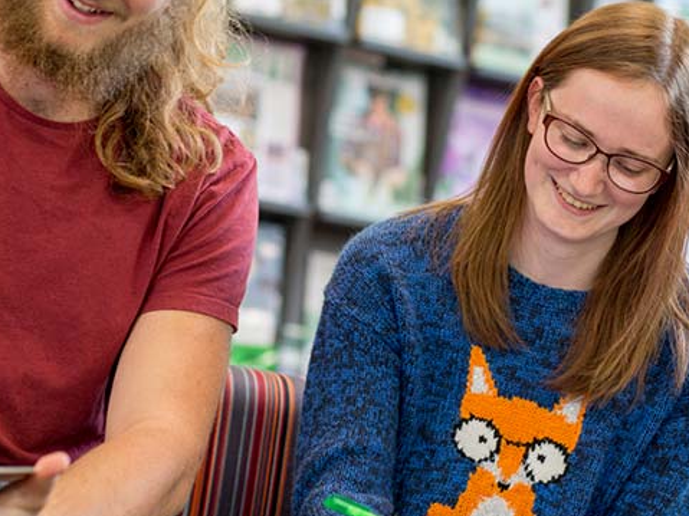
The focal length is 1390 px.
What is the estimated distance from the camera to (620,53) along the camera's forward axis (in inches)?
73.0

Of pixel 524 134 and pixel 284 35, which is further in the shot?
pixel 284 35

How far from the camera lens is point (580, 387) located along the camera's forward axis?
6.29ft

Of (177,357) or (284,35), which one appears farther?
(284,35)

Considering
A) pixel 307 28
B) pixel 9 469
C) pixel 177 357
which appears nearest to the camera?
pixel 9 469

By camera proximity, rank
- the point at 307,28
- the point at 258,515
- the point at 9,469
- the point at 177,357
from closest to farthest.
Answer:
1. the point at 9,469
2. the point at 177,357
3. the point at 258,515
4. the point at 307,28

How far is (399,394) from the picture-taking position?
6.34ft

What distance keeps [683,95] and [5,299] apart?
93 cm

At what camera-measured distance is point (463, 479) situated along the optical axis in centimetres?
191

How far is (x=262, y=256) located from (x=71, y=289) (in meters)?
1.89

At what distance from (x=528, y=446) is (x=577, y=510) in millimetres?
114

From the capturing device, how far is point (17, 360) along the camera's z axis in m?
1.68

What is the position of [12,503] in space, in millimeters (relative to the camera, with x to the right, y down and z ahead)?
(-331, 245, 1403)

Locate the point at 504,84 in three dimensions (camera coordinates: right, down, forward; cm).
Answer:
(45, -49, 390)

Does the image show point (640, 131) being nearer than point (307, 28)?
Yes

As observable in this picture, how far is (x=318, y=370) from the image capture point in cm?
193

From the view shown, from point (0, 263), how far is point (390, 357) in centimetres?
54

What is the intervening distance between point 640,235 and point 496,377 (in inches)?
11.4

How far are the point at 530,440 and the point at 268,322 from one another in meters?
1.71

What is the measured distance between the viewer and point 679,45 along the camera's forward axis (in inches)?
74.5

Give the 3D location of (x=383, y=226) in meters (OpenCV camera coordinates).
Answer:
(0.06, -0.05, 2.00)

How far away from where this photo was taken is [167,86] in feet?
6.04

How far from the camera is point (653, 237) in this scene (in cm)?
195
